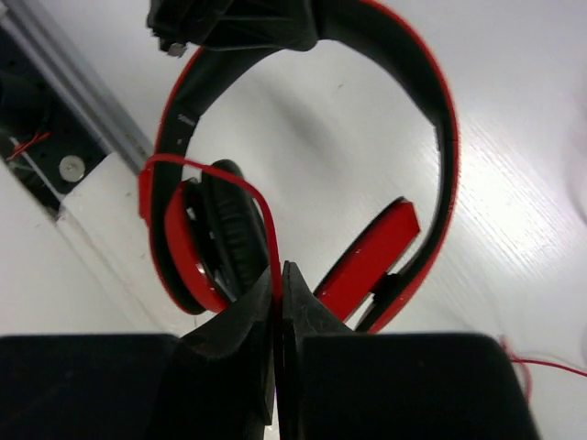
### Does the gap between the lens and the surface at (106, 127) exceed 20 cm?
Yes

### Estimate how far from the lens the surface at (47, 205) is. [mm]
417 mm.

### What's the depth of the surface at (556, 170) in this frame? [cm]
The depth is 33.6 cm.

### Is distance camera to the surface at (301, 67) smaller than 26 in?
Yes

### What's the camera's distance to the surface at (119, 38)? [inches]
It's about 15.2 in away.

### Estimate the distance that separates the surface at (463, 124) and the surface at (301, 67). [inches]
About 6.6 in.

